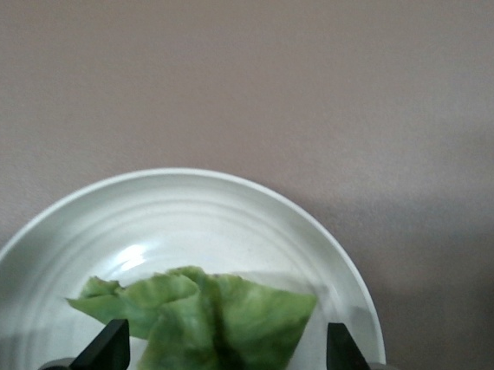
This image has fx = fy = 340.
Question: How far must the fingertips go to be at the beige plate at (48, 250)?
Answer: The beige plate at (48, 250) is 9.6cm away.

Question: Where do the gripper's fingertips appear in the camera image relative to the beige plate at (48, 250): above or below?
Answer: In the camera image, the gripper's fingertips are below the beige plate at (48, 250).

